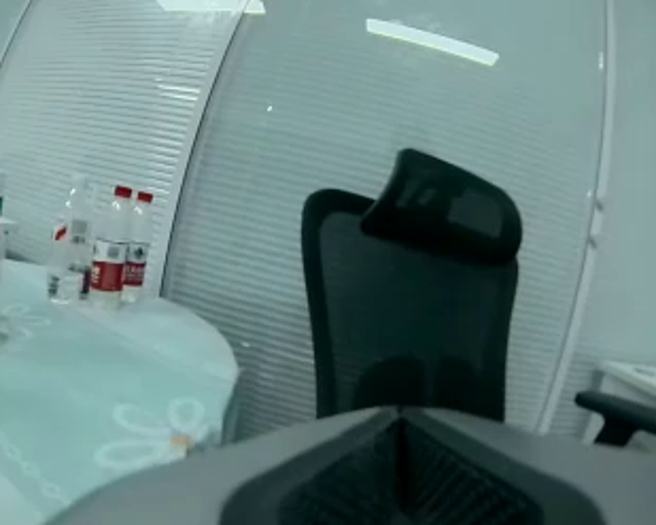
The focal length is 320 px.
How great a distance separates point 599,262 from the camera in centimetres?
71.2

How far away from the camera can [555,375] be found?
73.0 cm

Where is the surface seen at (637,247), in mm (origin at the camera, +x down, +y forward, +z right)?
(-40, 689, 919)

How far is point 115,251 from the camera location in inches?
21.85

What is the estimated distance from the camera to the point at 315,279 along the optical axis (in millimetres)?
538

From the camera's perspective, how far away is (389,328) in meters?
0.562

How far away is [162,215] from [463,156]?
79.9 centimetres

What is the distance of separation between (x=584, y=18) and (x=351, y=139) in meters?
0.896

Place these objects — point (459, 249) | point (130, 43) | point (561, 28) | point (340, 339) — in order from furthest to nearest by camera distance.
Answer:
point (130, 43) → point (561, 28) → point (459, 249) → point (340, 339)

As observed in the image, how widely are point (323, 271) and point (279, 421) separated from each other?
51.2 cm

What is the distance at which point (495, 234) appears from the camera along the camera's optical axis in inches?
23.45

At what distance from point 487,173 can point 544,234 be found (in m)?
0.233

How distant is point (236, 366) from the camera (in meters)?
0.490

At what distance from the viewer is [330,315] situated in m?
0.534

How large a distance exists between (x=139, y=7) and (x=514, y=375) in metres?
1.603

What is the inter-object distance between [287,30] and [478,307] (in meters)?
0.874

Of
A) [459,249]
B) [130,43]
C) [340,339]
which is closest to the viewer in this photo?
[340,339]

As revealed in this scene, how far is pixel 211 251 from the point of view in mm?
816

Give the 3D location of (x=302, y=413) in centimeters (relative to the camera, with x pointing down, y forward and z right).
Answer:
(39.8, 81.1, -7.5)

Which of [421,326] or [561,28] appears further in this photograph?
[561,28]

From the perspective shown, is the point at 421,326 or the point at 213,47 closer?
the point at 421,326

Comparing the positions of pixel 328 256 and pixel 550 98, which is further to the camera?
pixel 550 98

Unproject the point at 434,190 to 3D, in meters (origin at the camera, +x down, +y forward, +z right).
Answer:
(-0.135, 0.560, 0.195)
